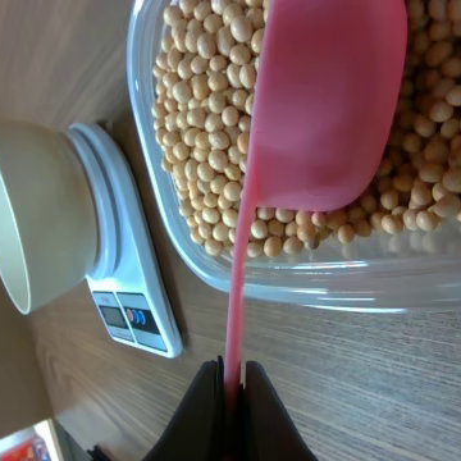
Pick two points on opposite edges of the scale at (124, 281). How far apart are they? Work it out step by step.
Real span ~ 21.1 cm
Edges: (79, 124), (146, 350)
Span in pixels = sqrt((146 - 79)**2 + (350 - 124)**2) = 236 px
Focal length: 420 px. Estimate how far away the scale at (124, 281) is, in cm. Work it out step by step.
Depth = focal length * real span / span in pixels = 420 * 21.1 / 236 = 37.6 cm
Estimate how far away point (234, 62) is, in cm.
13.1
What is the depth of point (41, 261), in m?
0.295
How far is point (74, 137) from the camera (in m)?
0.343
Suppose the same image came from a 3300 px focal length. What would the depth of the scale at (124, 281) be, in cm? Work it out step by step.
Depth = focal length * real span / span in pixels = 3300 * 21.1 / 236 = 295.0 cm
